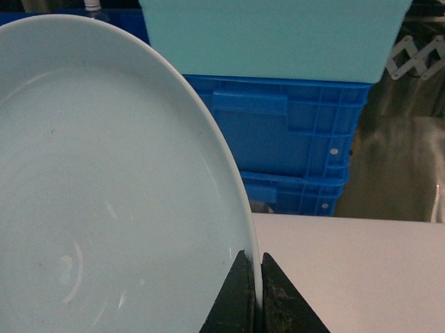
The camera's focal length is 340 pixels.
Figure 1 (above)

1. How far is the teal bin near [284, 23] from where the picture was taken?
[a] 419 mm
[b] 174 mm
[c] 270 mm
[a] 419 mm
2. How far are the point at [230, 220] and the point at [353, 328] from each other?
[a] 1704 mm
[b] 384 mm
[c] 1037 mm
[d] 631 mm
[b] 384 mm
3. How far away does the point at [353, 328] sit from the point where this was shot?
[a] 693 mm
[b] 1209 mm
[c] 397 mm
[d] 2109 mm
[c] 397 mm
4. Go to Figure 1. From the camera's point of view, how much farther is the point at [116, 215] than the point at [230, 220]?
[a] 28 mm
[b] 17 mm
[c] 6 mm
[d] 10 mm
[a] 28 mm
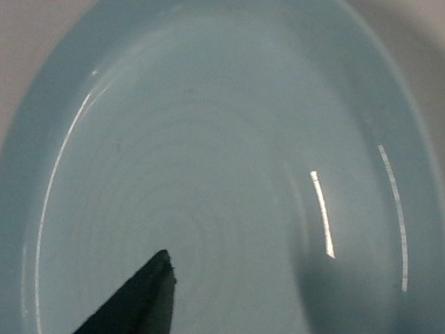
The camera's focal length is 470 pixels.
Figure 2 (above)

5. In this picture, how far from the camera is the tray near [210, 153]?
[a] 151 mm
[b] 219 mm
[a] 151 mm
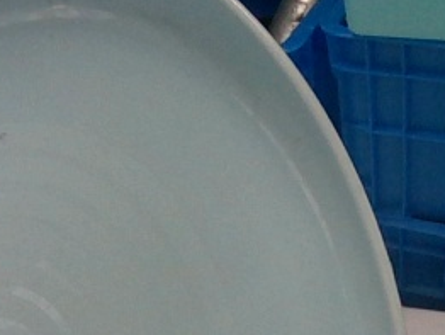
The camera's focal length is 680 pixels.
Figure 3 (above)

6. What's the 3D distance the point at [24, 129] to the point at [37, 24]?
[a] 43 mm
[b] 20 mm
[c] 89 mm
[b] 20 mm
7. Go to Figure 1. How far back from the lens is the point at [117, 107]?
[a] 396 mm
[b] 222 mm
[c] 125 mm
[c] 125 mm
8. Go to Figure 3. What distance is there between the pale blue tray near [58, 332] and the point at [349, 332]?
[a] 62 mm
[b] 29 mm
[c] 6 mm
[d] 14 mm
[a] 62 mm
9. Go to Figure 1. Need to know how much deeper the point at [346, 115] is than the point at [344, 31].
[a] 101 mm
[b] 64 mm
[b] 64 mm
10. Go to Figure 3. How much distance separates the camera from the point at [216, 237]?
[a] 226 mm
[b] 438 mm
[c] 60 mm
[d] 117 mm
[d] 117 mm
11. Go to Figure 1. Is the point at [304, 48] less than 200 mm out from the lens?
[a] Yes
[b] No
[b] No
